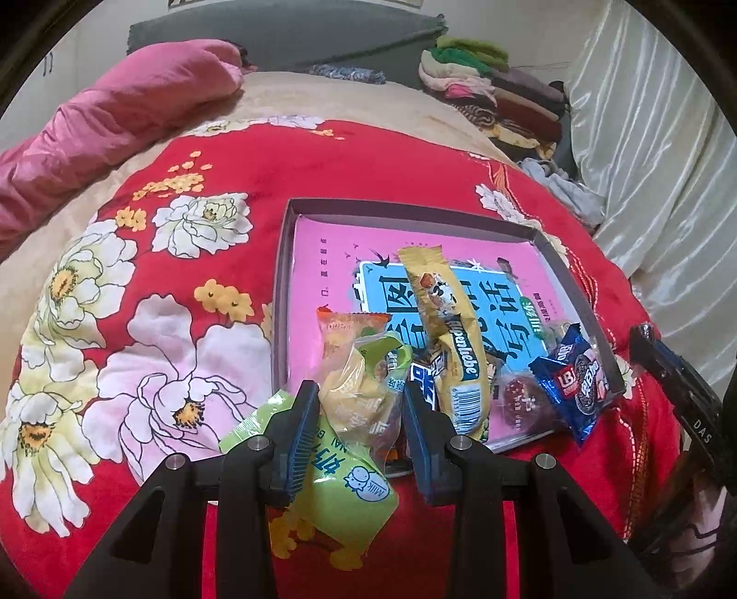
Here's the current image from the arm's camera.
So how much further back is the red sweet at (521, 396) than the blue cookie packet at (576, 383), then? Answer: ~0.024 m
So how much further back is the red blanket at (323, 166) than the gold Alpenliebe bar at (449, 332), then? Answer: ~0.205 m
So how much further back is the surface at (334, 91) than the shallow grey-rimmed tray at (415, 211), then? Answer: ~0.524 m
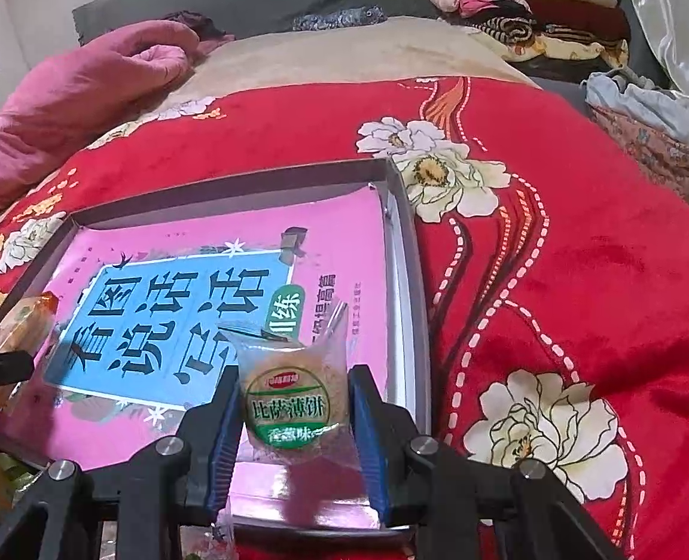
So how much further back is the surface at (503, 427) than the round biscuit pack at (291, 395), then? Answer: ~0.044 m
